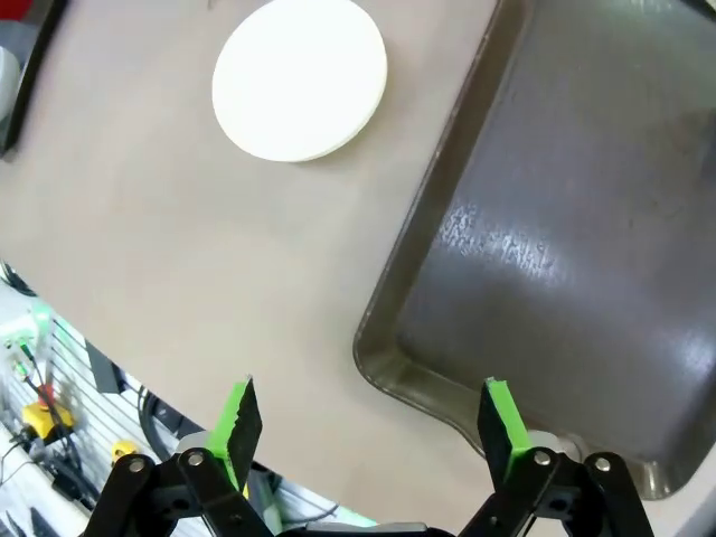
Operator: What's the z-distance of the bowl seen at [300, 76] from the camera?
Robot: Roughly 230 millimetres.
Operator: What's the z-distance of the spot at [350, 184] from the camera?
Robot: Roughly 278 millimetres.
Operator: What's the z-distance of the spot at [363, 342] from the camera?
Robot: Roughly 260 millimetres.
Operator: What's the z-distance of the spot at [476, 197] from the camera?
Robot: Roughly 251 millimetres.
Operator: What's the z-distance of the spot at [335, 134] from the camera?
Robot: Roughly 224 millimetres.
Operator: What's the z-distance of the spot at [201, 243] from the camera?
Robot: Roughly 315 millimetres.
